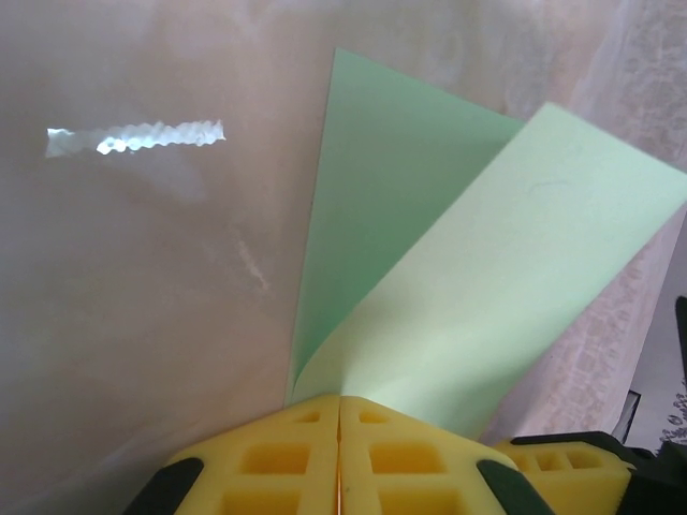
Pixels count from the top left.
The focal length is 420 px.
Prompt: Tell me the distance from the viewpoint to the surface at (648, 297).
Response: 37.5 cm

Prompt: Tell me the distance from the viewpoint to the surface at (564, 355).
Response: 22.3 cm

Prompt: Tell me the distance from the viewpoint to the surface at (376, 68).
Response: 7.4 cm

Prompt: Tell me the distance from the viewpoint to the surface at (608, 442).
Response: 13.6 cm

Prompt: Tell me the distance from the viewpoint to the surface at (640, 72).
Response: 17.6 cm

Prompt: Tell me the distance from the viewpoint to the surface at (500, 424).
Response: 17.9 cm

